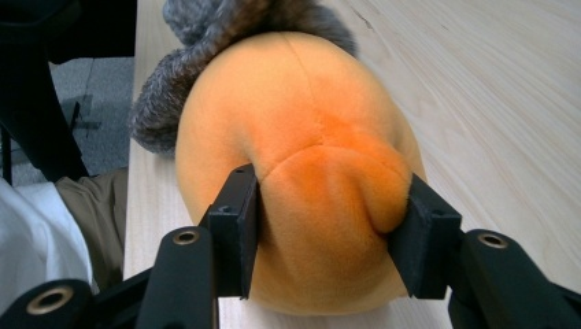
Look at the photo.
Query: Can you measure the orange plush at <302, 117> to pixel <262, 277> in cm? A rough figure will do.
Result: 5 centimetres
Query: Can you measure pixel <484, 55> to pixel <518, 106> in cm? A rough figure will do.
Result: 8 centimetres
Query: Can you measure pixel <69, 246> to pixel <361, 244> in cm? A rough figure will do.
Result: 28 centimetres
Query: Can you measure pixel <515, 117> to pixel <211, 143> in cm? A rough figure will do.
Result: 27 centimetres
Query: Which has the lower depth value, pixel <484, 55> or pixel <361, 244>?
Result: Pixel <361, 244>
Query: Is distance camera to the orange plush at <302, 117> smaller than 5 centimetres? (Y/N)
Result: N
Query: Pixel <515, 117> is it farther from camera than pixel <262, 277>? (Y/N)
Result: Y
